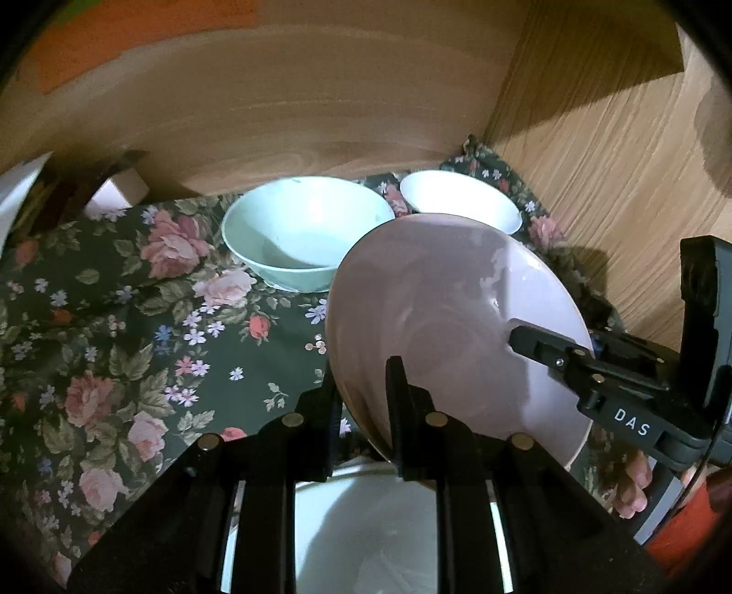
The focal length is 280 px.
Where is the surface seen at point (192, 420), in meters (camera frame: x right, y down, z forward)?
(-0.116, 0.084, 0.147)

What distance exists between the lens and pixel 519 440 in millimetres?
63

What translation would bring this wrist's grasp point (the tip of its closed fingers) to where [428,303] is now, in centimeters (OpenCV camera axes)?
(3.9, -2.9, 4.2)

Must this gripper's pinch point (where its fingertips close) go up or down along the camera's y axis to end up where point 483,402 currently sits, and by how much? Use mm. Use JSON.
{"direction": "down", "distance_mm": 30}

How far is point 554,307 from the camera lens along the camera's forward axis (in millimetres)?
156

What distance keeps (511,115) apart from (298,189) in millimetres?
298

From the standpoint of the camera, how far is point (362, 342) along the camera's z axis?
0.129m

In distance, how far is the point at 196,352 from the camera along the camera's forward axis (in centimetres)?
17.5

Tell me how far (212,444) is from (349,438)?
0.117m

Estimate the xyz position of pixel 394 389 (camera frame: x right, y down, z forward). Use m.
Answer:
(0.010, 0.034, 0.096)

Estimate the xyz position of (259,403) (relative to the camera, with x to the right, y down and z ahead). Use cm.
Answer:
(-7.1, 7.2, 16.6)

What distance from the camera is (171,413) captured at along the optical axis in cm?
14.5

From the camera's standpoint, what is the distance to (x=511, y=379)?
15.7 cm

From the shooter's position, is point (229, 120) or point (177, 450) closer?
point (177, 450)

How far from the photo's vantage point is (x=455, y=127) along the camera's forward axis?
1.036 feet

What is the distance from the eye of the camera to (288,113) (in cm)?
21.9

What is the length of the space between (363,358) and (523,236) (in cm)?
31.4

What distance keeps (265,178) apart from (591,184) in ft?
1.202

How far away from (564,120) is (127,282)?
46.4 centimetres

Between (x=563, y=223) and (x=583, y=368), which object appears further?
(x=563, y=223)

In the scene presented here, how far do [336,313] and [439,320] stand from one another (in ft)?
0.274

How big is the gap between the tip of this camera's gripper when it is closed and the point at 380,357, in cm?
1.6

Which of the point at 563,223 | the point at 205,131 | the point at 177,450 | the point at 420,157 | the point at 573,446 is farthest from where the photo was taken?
the point at 420,157

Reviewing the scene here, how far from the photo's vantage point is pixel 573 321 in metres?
0.145

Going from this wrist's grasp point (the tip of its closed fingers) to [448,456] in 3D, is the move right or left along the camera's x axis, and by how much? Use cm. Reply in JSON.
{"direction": "right", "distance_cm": 2.1}

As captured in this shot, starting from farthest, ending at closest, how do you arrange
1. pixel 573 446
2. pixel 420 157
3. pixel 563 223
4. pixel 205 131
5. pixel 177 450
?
pixel 420 157 > pixel 563 223 > pixel 205 131 > pixel 177 450 > pixel 573 446

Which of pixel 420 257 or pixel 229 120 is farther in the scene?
pixel 229 120
